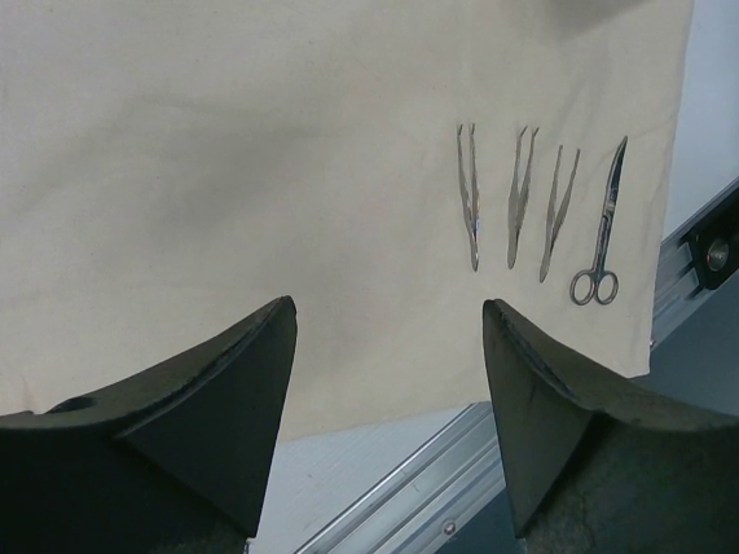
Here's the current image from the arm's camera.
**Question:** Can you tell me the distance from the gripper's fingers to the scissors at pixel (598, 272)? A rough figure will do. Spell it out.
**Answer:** Thirty-one centimetres

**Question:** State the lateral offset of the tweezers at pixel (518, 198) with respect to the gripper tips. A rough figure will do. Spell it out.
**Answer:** Right: eight centimetres

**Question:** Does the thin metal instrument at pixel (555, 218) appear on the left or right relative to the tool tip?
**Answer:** Right

